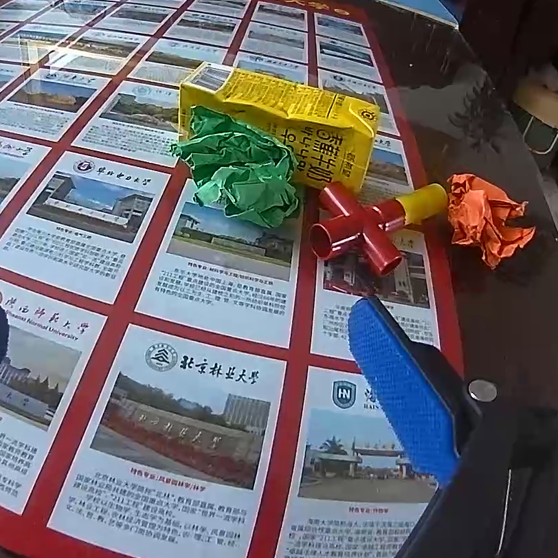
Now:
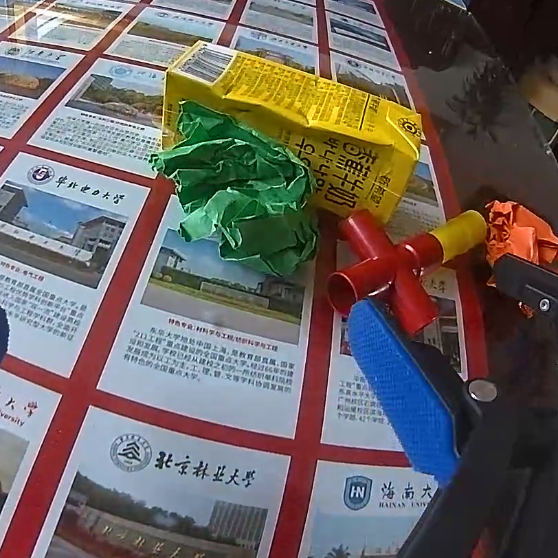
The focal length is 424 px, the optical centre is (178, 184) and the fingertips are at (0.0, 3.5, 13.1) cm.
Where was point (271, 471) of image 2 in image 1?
[271, 373]
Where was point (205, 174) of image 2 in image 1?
[212, 157]
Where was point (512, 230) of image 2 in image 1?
[467, 194]
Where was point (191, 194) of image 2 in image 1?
[202, 172]
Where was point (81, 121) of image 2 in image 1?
[113, 128]
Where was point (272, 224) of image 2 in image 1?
[262, 187]
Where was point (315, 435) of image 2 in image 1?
[306, 346]
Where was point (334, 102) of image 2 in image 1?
[308, 100]
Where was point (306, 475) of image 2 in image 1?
[300, 377]
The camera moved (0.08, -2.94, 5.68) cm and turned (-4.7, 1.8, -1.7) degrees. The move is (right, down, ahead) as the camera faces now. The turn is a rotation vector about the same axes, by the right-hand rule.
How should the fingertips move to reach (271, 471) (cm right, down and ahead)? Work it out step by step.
Match in image 1: (271, 373)
Lens distortion: too large to triangulate
Estimated depth ≈ 11.7 cm
Right of the camera ≈ 3.1 cm
Down from the camera ≈ 9.8 cm
From the fingertips = (right, down, depth) - fingertips = (3.1, 9.8, 11.7) - (0.0, 3.5, 13.1) = (3.1, 6.3, -1.4) cm
Between the fingers? no
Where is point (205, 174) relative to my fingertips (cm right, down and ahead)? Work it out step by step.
Match in image 1: (212, 157)
Lens distortion: small
Corrected for the turn = (212, 157) rotated by (4.7, -1.8, 1.7) degrees = (200, 123)
Parallax in y = 123 - 174 = -51 px
Pixels from centre = 123 - 184 = -61 px
Depth = (focal length × move down - pixels from centre × move ahead) / parallax = (424 × (-2.94) - (-61) × 5.68) / (-51) = (-1246.56 - (-346.48)) / (-51) = -900.08 / (-51) = 17.6 cm
Right of the camera = (x - centre x) × depth / focal length = (205 - 178) × 17.6 / 424 = 1.1 cm
Down from the camera = (y - centre y) × depth / focal length = (174 - 184) × 17.6 / 424 = -0.4 cm
From the fingertips = (right, down, depth) - fingertips = (1.1, -0.4, 17.6) - (0.0, 3.5, 13.1) = (1.1, -3.9, 4.5) cm
Between the fingers? no
